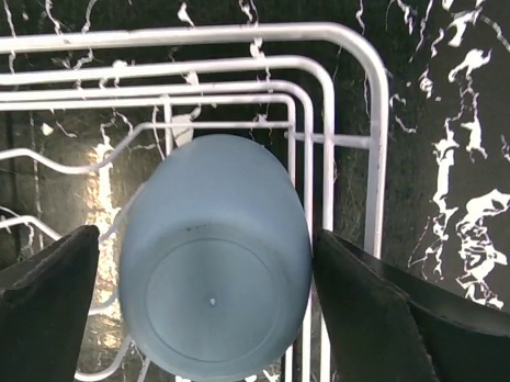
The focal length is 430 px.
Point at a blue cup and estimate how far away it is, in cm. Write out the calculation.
Location: (216, 256)
Opposite edges: (120, 259), (310, 259)
Apparent size = 310 - 120 = 190 px
Actual size ~ 5.5 cm
Depth = focal length * actual size / apparent size = 430 * 5.5 / 190 = 12.4 cm
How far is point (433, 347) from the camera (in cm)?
6.9
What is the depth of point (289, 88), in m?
0.23
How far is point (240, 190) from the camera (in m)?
0.13
